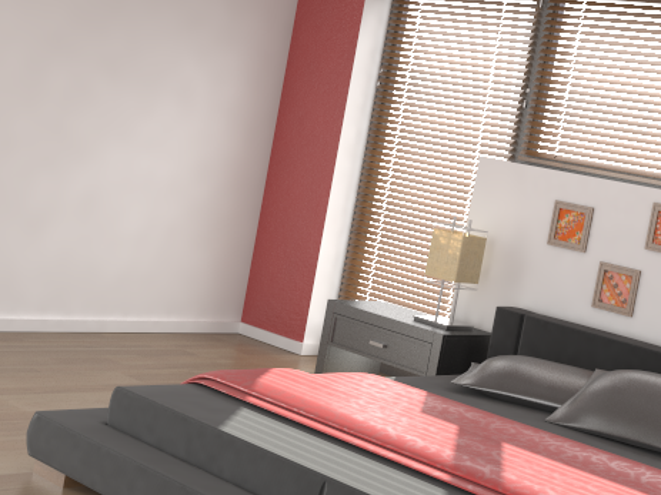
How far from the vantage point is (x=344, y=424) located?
3745mm

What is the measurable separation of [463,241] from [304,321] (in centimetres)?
145

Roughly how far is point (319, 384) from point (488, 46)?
2606 millimetres

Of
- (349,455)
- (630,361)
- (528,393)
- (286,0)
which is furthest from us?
(286,0)

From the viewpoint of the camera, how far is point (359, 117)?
6.70m

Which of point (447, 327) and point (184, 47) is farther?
point (184, 47)

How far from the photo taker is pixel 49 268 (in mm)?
6121

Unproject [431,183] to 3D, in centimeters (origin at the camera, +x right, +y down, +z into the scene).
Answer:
(52, -33, 643)

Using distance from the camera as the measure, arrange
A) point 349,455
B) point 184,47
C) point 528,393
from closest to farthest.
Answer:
1. point 349,455
2. point 528,393
3. point 184,47

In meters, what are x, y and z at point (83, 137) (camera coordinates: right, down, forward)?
(-1.18, -0.53, 6.11)

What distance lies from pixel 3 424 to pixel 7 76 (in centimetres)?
194

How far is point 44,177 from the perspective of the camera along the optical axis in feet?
19.7

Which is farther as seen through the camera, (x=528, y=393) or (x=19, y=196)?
(x=19, y=196)

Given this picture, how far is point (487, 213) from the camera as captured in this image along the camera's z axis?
5.82 metres

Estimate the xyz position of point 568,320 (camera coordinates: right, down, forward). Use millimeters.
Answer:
(1042, 318, 5491)

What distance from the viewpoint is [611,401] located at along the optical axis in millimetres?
4410

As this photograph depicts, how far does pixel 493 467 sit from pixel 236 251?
3652 mm

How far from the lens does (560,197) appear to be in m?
5.55

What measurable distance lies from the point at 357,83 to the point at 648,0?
5.49ft

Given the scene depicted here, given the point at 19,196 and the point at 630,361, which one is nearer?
the point at 630,361

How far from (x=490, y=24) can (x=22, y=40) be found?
2.23 m

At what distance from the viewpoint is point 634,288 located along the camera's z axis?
17.3 ft

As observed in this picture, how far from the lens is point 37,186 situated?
19.6ft
